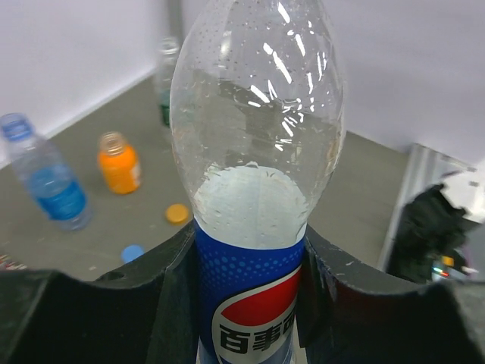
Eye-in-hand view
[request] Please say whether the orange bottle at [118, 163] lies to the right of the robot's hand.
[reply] Nope
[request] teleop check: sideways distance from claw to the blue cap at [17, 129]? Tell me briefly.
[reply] 28.1 cm left, roughly.
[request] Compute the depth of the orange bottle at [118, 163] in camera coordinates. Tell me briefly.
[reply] 50.2 cm from the camera.
